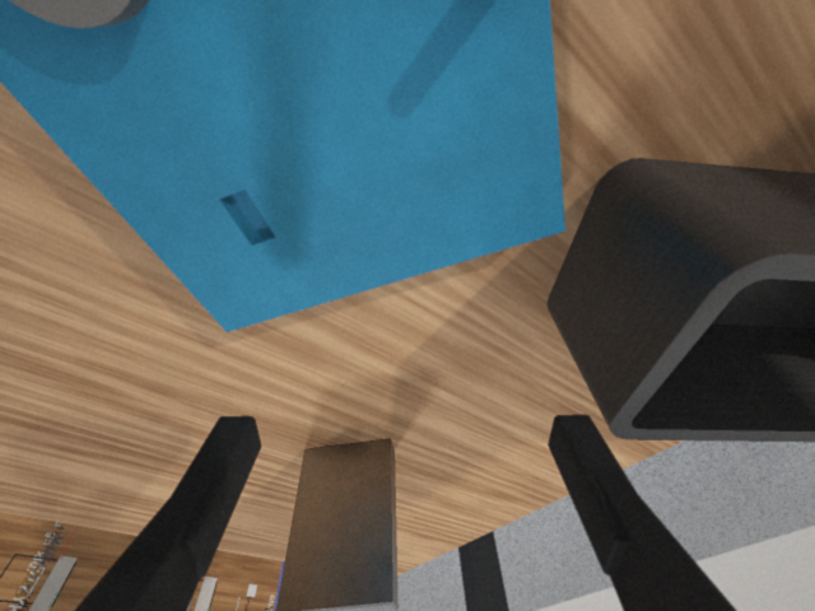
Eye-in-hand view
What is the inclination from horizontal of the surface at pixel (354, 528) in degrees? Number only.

90

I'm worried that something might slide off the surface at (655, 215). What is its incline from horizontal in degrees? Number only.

90

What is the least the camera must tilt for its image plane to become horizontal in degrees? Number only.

40

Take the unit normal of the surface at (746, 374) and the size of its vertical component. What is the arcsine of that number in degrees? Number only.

0

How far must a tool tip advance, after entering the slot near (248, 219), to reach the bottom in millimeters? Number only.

4

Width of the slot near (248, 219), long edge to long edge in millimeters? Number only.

8

